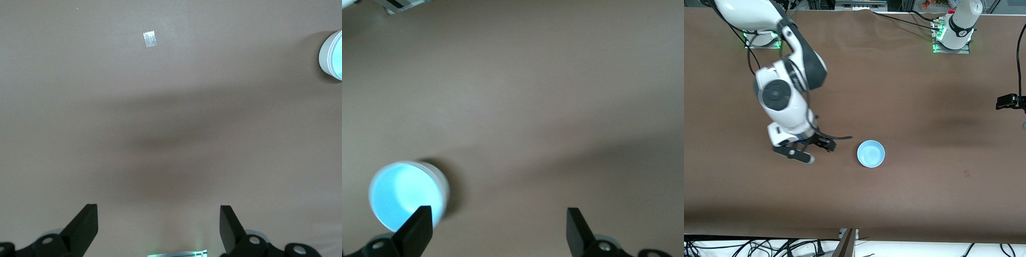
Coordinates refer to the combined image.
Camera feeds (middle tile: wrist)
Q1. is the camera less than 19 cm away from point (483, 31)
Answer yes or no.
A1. no

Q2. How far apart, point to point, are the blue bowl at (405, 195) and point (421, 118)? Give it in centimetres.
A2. Best guess: 14.2 cm.

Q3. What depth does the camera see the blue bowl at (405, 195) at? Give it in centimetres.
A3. Somewhere near 41.5 cm.

